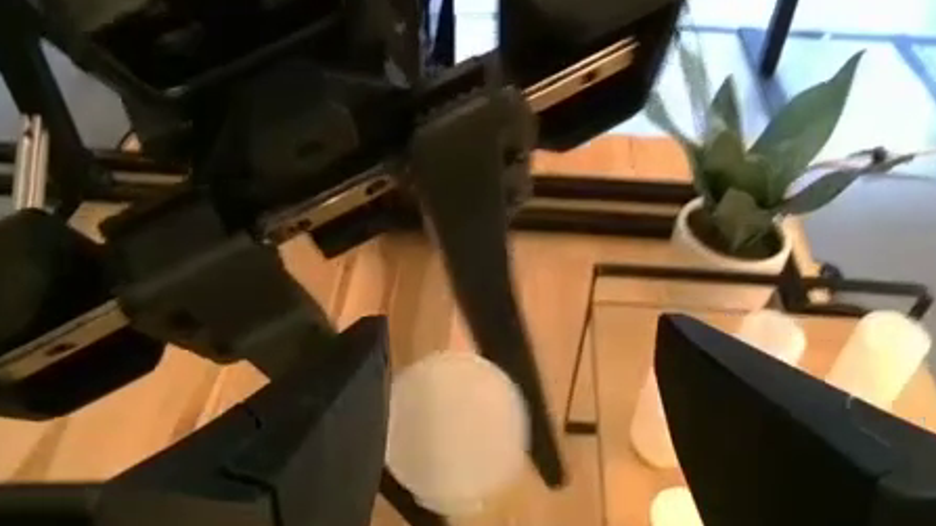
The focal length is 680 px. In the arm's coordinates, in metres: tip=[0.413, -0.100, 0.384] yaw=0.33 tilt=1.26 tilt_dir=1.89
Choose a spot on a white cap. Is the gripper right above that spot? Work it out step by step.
White cap: pixel (677, 524)
Spot straight below the gripper: (526, 404)
Offset right in the image ≈ 0.078 m
Offset up in the image ≈ 0.061 m (measured in the arm's xy plane; from this camera angle, the point appears below the landing spot)
Image right, in the arm's axes = (cos(yaw), sin(yaw)) = (cos(0.33), sin(0.33)) = (0.946, 0.324)
Image up, in the arm's axes = (-sin(yaw), cos(yaw)) = (-0.324, 0.946)
Move = offset right * image right + offset up * image up = 0.078 * (0.946, 0.324) + 0.061 * (-0.324, 0.946) = (0.054, 0.083) m
Goal = tip + move = (0.413, -0.100) + (0.054, 0.083) = (0.467, -0.017) m
Length of the move = sqrt(0.054^2 + 0.083^2) = 0.099 m
Lined up (within 0.02 m)? 0.099 >= 0.02, so no
